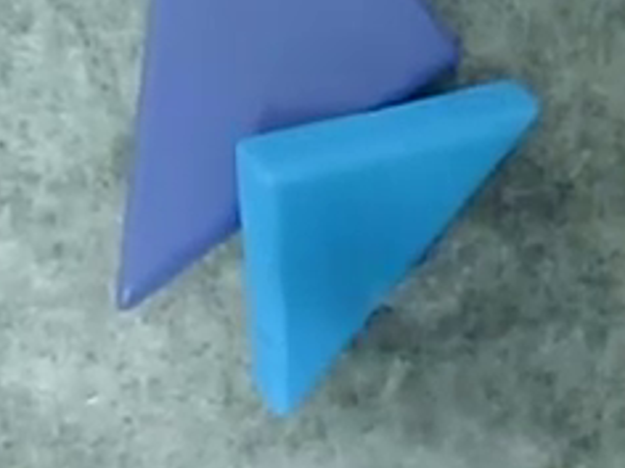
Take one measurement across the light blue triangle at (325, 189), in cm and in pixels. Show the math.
Real span ≈ 2.3 cm
Edge pixels: (260, 135), (415, 263)
Span in the image = √((415 - 260)² + (263 - 135)²) = 201 px
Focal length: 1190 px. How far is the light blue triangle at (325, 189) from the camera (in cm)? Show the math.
Depth = focal length × real span / span in the image = 1190 × 2.3 / 201 = 13.6 cm
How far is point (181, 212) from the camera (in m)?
0.136
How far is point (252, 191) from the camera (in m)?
0.128
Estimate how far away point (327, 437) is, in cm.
15.2
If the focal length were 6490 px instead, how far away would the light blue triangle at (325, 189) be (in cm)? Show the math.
Depth = focal length × real span / span in the image = 6490 × 2.3 / 201 = 74.3 cm
